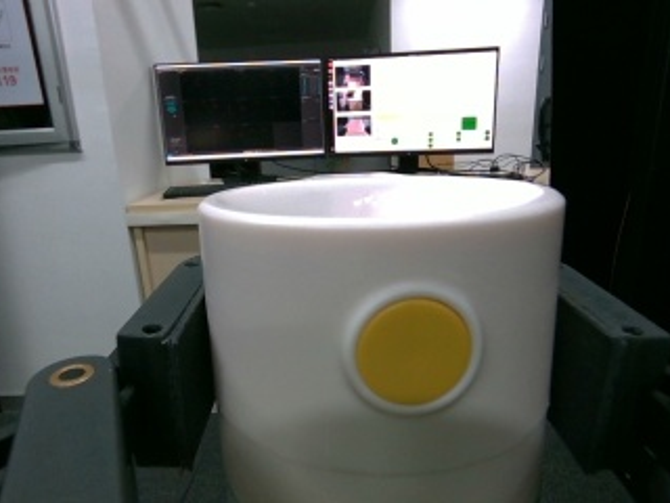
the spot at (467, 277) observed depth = 61 millimeters.
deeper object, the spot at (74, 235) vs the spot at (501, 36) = The spot at (501, 36).
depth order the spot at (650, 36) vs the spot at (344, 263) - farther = The spot at (650, 36).
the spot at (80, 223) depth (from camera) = 1333 millimeters.
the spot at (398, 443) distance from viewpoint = 65 millimeters.
